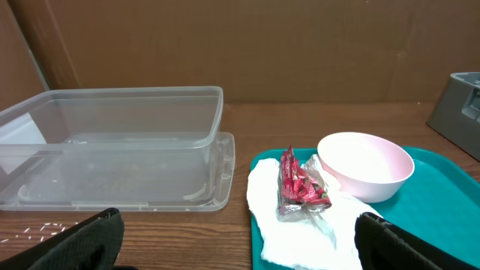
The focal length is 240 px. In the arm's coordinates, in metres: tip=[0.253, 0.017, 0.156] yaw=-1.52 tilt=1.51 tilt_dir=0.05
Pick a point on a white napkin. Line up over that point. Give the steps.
White napkin: at (310, 243)
Where the gripper would land: below the image
Gap right in the image ≈ 0.072 m
Gap up in the image ≈ 0.099 m
Image right, in the arm's axes = (cos(yaw), sin(yaw)) = (cos(-1.52), sin(-1.52)) = (0.051, -0.999)
Image up, in the arm's axes = (-sin(yaw), cos(yaw)) = (0.999, 0.051)
Move = gap right × image right + gap up × image up = 0.072 × (0.051, -0.999) + 0.099 × (0.999, 0.051) = (0.103, -0.067) m
Goal = tip + move = (0.253, 0.017) + (0.103, -0.067) = (0.356, -0.050) m
Distance to move = √(0.103² + (-0.067)²) = 0.123 m
Already lined up (within 0.02 m)? 0.123 ≥ 0.02, so no
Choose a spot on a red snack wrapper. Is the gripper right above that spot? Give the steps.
Red snack wrapper: at (302, 195)
Where the gripper would land: below the image
Gap right in the image ≈ 0.074 m
Gap up in the image ≈ 0.157 m
Image right, in the arm's axes = (cos(yaw), sin(yaw)) = (cos(-1.52), sin(-1.52)) = (0.051, -0.999)
Image up, in the arm's axes = (-sin(yaw), cos(yaw)) = (0.999, 0.051)
Move = gap right × image right + gap up × image up = 0.074 × (0.051, -0.999) + 0.157 × (0.999, 0.051) = (0.161, -0.066) m
Goal = tip + move = (0.253, 0.017) + (0.161, -0.066) = (0.414, -0.049) m
Distance to move = √(0.161² + (-0.066)²) = 0.174 m
Lined up (within 0.02 m)? 0.174 ≥ 0.02, so no
